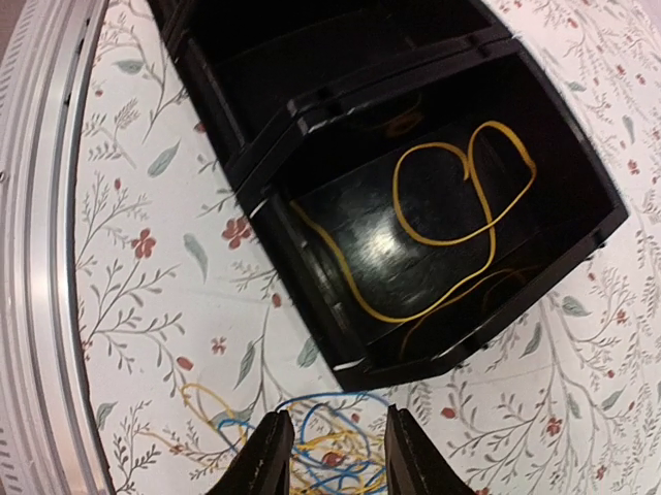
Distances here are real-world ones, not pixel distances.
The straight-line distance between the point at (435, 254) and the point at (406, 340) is 6.2 cm.
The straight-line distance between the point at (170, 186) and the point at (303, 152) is 11.0 cm.
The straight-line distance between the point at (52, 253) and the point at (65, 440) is 13.8 cm.
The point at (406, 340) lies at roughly 17.5 cm from the camera.
